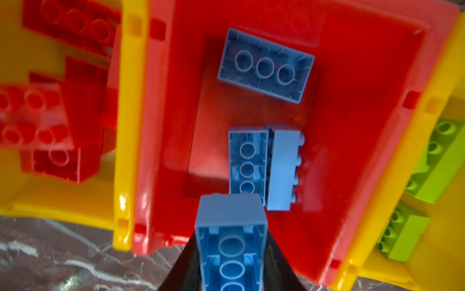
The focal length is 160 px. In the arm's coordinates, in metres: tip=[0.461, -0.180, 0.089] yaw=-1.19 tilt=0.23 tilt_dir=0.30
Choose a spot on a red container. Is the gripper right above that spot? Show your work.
Red container: at (375, 43)
Where the gripper would land: (230, 239)
Offset right in the picture ≈ 0.075 m
Offset up in the picture ≈ 0.098 m
Picture right, in the arm's axes = (cos(yaw), sin(yaw)) = (cos(-1.19), sin(-1.19)) = (0.372, -0.928)
Picture up, in the arm's axes = (-sin(yaw), cos(yaw)) = (0.928, 0.372)
Move = offset right · picture right + offset up · picture up = 0.075 · (0.372, -0.928) + 0.098 · (0.928, 0.372) = (0.119, -0.033) m
Target = tip + move = (0.461, -0.180) + (0.119, -0.033) = (0.580, -0.213) m
Distance to move = √(0.119² + (-0.033)²) = 0.123 m
Lined up (within 0.02 m)? 0.123 ≥ 0.02, so no
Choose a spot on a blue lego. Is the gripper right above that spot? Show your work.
Blue lego: at (262, 66)
Where the gripper would land: (230, 239)
Offset right in the picture ≈ 0.026 m
Offset up in the picture ≈ 0.096 m
Picture right, in the arm's axes = (cos(yaw), sin(yaw)) = (cos(-1.19), sin(-1.19)) = (0.372, -0.928)
Picture up, in the arm's axes = (-sin(yaw), cos(yaw)) = (0.928, 0.372)
Move = offset right · picture right + offset up · picture up = 0.026 · (0.372, -0.928) + 0.096 · (0.928, 0.372) = (0.099, 0.012) m
Target = tip + move = (0.461, -0.180) + (0.099, 0.012) = (0.560, -0.168) m
Distance to move = √(0.099² + 0.012²) = 0.100 m
Lined up (within 0.02 m)? 0.100 ≥ 0.02, so no
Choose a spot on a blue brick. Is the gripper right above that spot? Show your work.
Blue brick: at (247, 138)
Where the gripper would land: (230, 239)
Offset right in the picture ≈ 0.016 m
Offset up in the picture ≈ 0.045 m
Picture right, in the arm's axes = (cos(yaw), sin(yaw)) = (cos(-1.19), sin(-1.19)) = (0.372, -0.928)
Picture up, in the arm's axes = (-sin(yaw), cos(yaw)) = (0.928, 0.372)
Move = offset right · picture right + offset up · picture up = 0.016 · (0.372, -0.928) + 0.045 · (0.928, 0.372) = (0.048, 0.002) m
Target = tip + move = (0.461, -0.180) + (0.048, 0.002) = (0.509, -0.178) m
Distance to move = √(0.048² + 0.002²) = 0.048 m
Lined up (within 0.02 m)? 0.048 ≥ 0.02, so no
